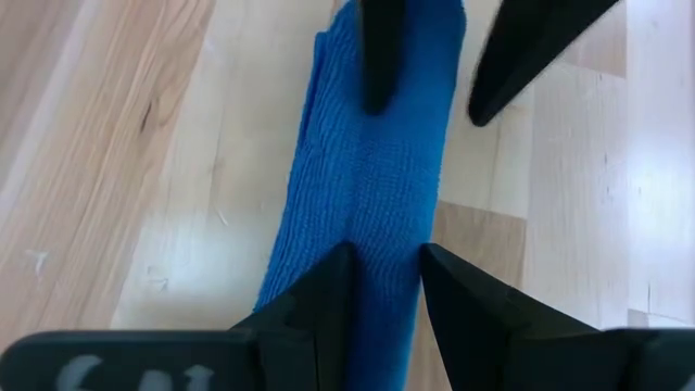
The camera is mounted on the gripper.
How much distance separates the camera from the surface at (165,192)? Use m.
approximately 0.113 m
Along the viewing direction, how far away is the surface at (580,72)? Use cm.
approximately 13.5 cm
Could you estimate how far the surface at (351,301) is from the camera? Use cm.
approximately 10.2 cm
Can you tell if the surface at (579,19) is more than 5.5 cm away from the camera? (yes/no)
yes
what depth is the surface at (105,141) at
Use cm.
approximately 11.3 cm
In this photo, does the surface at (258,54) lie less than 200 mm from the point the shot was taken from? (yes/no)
yes
